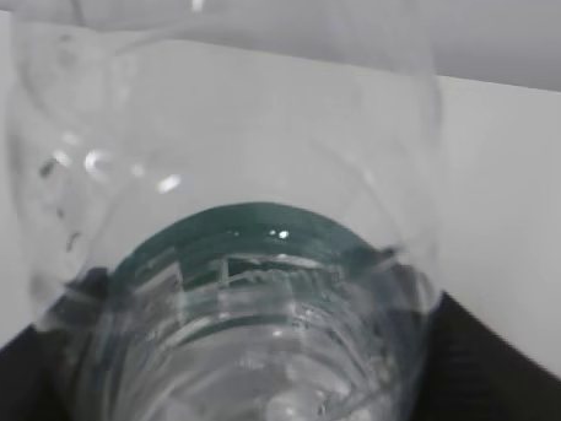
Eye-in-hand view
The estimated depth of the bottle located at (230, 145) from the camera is three hundred thirteen millimetres.
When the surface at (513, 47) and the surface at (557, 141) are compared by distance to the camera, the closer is the surface at (557, 141).
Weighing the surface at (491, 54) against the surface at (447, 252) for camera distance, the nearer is the surface at (447, 252).
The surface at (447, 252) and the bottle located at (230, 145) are one hundred thirty-four millimetres apart.
